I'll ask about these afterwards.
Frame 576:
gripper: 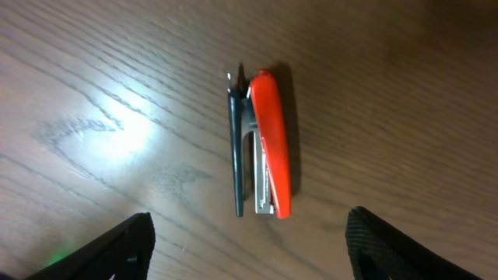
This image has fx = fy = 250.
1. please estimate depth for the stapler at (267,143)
Relative to the camera, the stapler at (267,143) sits at a depth of 15.9 centimeters.
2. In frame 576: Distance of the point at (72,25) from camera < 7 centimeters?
No.
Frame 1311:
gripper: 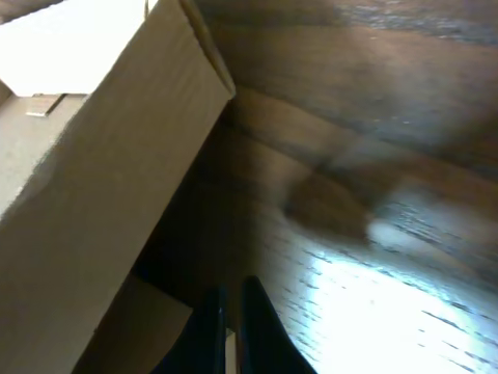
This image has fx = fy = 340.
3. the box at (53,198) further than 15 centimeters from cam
No.
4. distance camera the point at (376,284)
In this image, the depth of the point at (376,284) is roughly 9.9 centimeters.
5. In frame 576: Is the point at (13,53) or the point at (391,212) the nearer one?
Between the point at (13,53) and the point at (391,212), the lens is nearest to the point at (13,53).
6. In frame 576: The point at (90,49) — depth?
Seen from the camera, the point at (90,49) lies at a depth of 16.2 centimeters.
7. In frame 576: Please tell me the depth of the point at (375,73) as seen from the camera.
The distance from the camera to the point at (375,73) is 16.3 centimeters.
